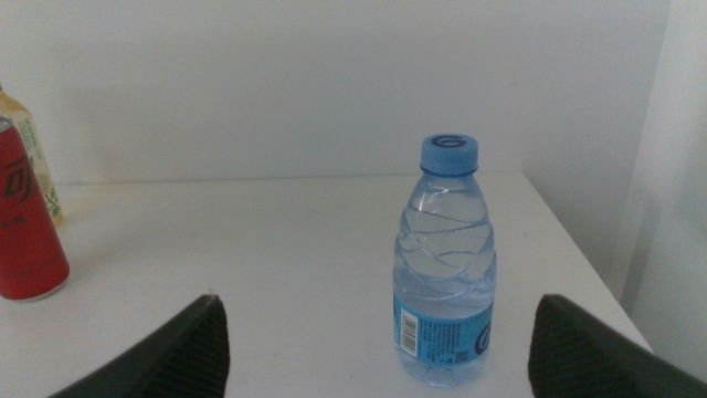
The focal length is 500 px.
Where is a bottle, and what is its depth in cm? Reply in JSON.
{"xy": [445, 252], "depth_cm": 27.9}
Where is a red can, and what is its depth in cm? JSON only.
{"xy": [33, 259], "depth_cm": 42.2}
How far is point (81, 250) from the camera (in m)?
0.500
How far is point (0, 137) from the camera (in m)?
0.389
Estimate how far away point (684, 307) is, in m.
0.540
